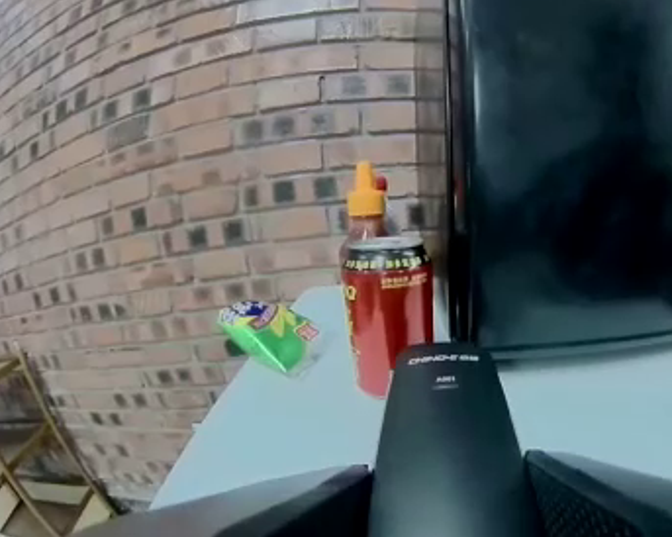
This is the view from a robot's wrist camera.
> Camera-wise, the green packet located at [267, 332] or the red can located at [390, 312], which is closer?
The nearer one is the red can.
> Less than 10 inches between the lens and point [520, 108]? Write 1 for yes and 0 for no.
1
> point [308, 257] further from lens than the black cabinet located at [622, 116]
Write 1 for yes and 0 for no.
1
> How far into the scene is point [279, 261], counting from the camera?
I'd say 24.2 inches.
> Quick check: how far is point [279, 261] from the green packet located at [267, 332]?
It comes to 13.0 inches.
